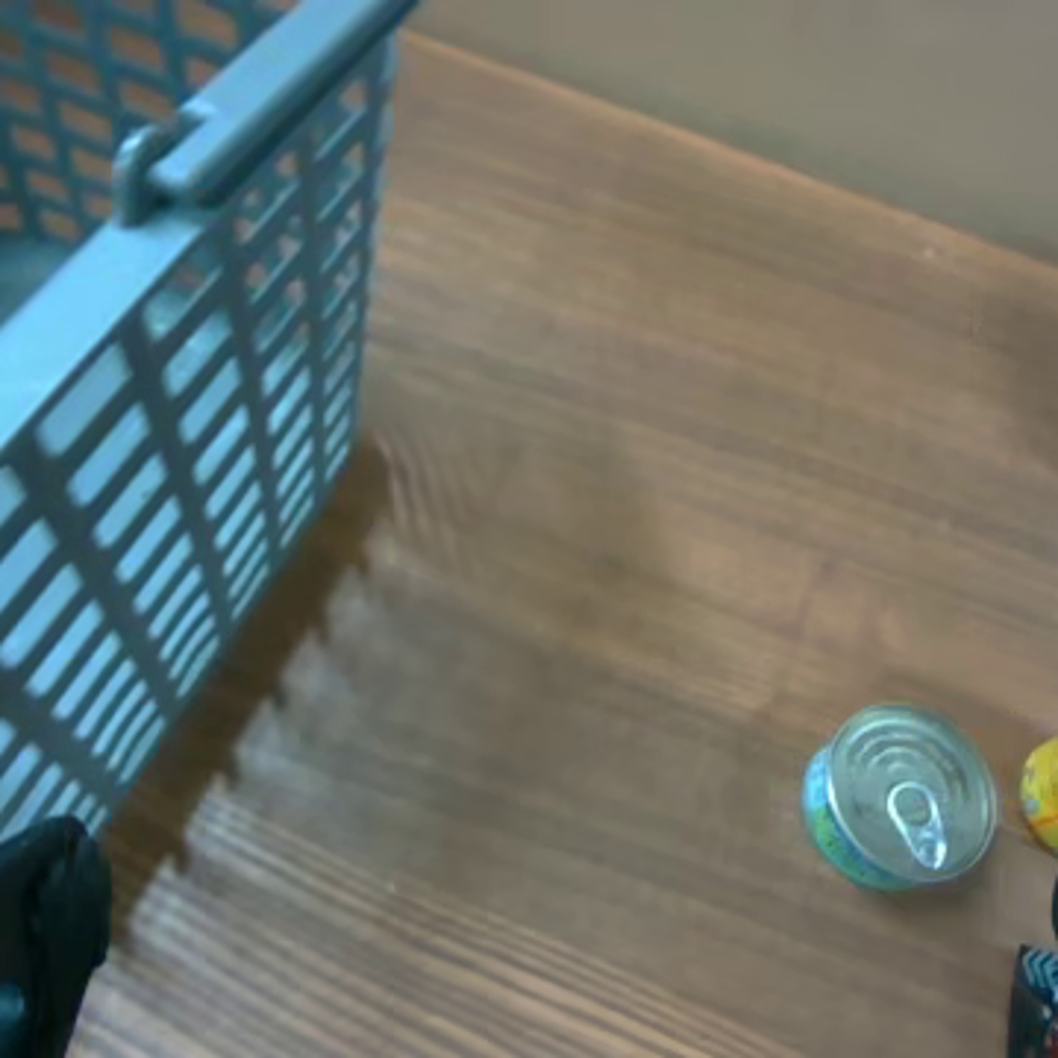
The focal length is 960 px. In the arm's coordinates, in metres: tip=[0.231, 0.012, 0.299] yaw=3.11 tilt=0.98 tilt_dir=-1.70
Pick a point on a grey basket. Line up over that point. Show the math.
Grey basket: pixel (4, 409)
Going straight down, the gripper lands at: (461, 1019)
Error right in the image ≈ -0.092 m
Error up in the image ≈ 0.078 m
Image right, in the arm's axes = (cos(yaw), sin(yaw)) = (cos(3.11), sin(3.11)) = (-1.000, 0.032)
Image up, in the arm's axes = (-sin(yaw), cos(yaw)) = (-0.032, -1.000)
Move = error right × image right + error up × image up = -0.092 × (-1.000, 0.032) + 0.078 × (-0.032, -1.000) = (0.090, -0.081) m
New position = tip + move = (0.231, 0.012) + (0.090, -0.081) = (0.321, -0.069) m
Distance to move = √(0.090² + (-0.081)²) = 0.121 m
Lined up already (within 0.02 m)? 0.121 ≥ 0.02, so no
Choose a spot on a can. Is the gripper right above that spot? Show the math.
Can: pixel (897, 780)
Going straight down, the gripper lands at: (461, 1019)
Error right in the image ≈ 0.178 m
Error up in the image ≈ 0.093 m
Image right, in the arm's axes = (cos(yaw), sin(yaw)) = (cos(3.11), sin(3.11)) = (-1.000, 0.032)
Image up, in the arm's axes = (-sin(yaw), cos(yaw)) = (-0.032, -1.000)
Move = error right × image right + error up × image up = 0.178 × (-1.000, 0.032) + 0.093 × (-0.032, -1.000) = (-0.181, -0.087) m
New position = tip + move = (0.231, 0.012) + (-0.181, -0.087) = (0.050, -0.075) m
Distance to move = √((-0.181)² + (-0.087)²) = 0.201 m
Lined up (within 0.02 m)? 0.201 ≥ 0.02, so no
